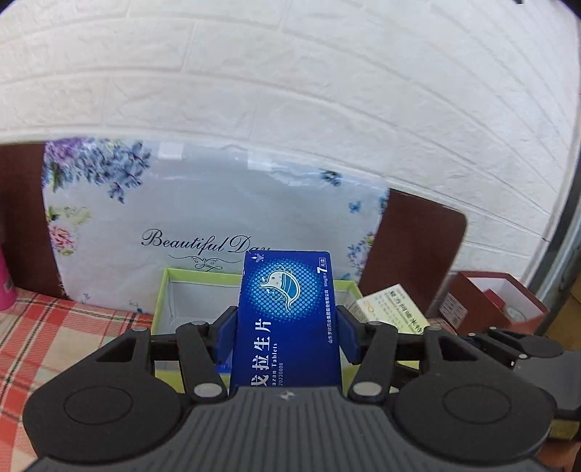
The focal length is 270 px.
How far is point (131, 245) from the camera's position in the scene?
0.317 m

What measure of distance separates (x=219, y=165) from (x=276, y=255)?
0.597 ft

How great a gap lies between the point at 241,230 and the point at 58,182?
26.4cm

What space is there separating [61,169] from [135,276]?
0.185 meters

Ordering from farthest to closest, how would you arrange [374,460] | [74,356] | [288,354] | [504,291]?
[504,291] > [74,356] > [288,354] > [374,460]

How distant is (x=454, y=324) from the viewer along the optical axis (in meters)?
0.483

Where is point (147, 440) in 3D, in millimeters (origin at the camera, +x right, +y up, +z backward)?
(-28, -39, -38)

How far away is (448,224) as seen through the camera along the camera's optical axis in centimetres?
41.4

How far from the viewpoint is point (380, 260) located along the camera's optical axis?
1.361 feet

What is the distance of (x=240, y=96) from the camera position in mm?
284

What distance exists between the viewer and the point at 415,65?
293mm

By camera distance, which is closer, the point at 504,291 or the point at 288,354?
the point at 288,354

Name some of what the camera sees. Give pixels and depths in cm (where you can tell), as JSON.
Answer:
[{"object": "open lime-green box", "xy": [163, 291], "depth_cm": 30.0}, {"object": "red plaid cloth", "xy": [55, 327]}, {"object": "yellow-green box", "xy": [392, 309], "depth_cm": 21.0}, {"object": "dark red open box", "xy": [498, 301]}, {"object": "blue tablet box", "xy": [287, 309], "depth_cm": 13.9}]

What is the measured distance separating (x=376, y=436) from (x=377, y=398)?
14 mm

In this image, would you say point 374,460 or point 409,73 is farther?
point 409,73

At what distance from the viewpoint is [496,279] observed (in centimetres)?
56.4

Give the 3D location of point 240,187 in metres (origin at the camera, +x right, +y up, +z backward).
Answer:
(-0.056, 0.069, -0.316)

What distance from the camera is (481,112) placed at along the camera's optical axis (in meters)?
0.341
